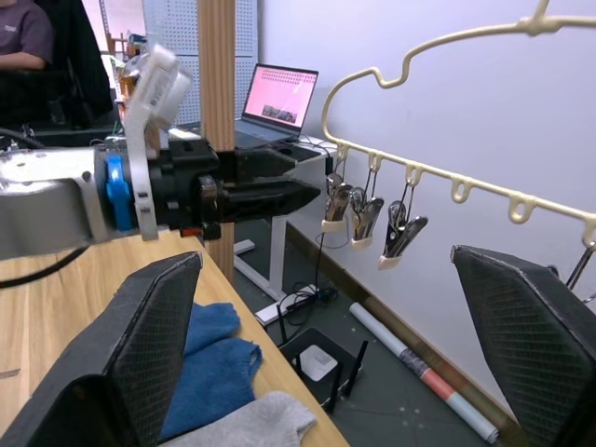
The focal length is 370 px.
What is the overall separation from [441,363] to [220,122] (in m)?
1.00

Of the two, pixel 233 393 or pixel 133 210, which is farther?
pixel 233 393

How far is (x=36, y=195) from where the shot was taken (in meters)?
0.19

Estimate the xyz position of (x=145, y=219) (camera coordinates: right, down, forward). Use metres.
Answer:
(-0.093, -0.001, 0.222)

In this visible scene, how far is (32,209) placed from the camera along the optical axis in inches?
7.68

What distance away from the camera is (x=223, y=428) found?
33.2 cm

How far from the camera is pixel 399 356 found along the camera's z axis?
3.818 ft

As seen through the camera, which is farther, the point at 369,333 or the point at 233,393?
the point at 369,333

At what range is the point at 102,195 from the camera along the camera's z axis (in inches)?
8.52

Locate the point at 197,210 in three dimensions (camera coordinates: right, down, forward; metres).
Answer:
(-0.065, -0.006, 0.237)

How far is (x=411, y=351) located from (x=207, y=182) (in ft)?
3.68

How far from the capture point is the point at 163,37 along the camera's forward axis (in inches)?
56.34

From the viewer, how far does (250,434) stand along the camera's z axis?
32.8 cm

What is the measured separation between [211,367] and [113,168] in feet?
0.82

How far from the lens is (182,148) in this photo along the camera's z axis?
22.8 cm

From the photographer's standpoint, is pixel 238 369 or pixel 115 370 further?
pixel 238 369

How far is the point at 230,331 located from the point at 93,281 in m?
0.22

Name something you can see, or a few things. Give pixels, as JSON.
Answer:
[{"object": "seated person", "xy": [23, 38]}]
